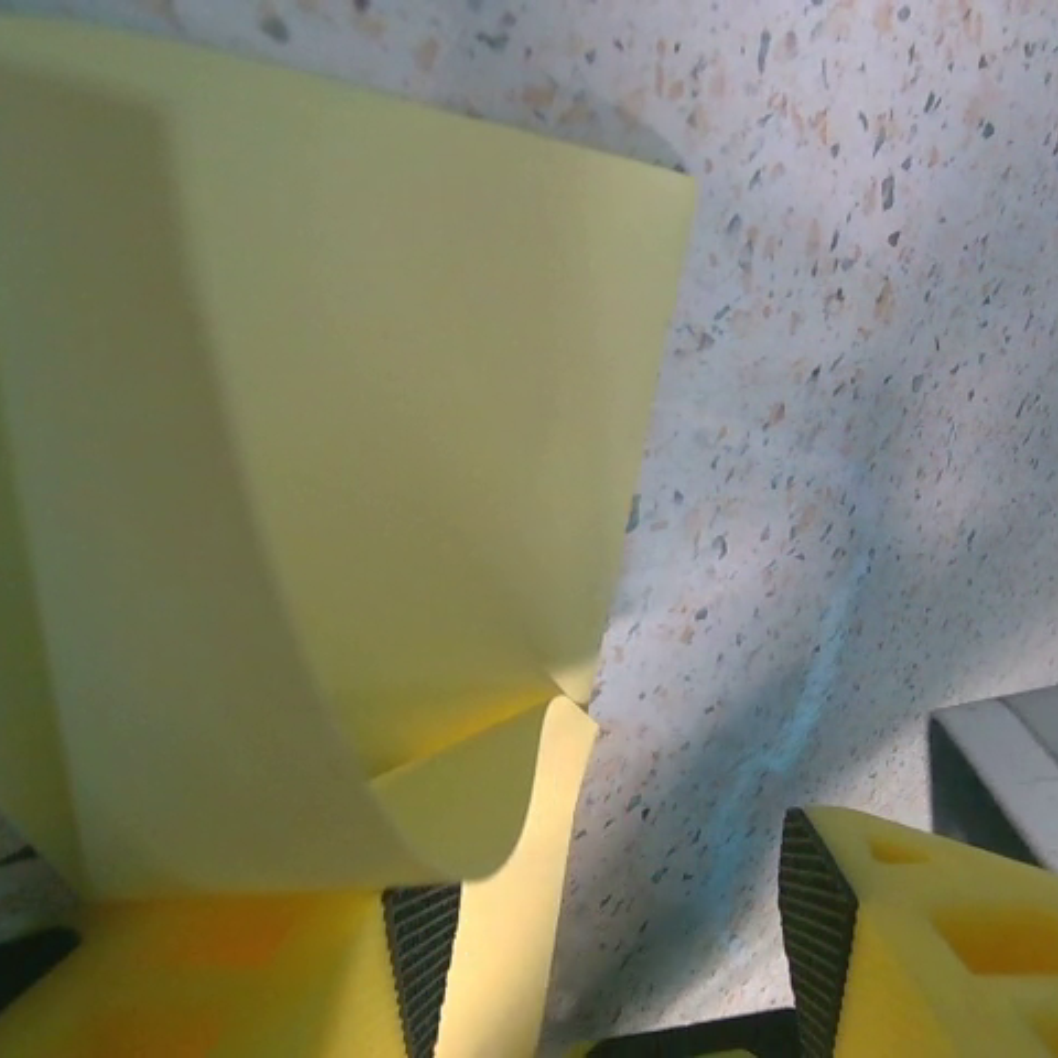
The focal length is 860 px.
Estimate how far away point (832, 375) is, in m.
0.122
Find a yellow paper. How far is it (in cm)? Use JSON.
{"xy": [281, 358], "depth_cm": 5.9}
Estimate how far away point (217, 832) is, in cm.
6.7
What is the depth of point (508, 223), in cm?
7.0
